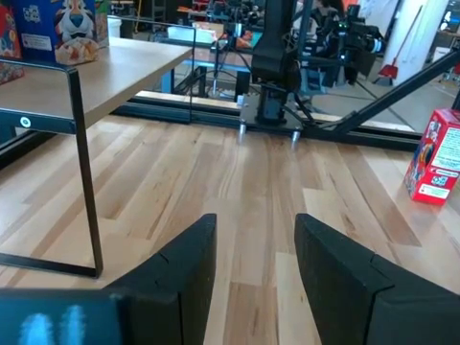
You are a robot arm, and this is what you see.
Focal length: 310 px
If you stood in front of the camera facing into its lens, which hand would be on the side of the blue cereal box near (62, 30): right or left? right
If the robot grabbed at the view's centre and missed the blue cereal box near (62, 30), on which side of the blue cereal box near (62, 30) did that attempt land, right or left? right
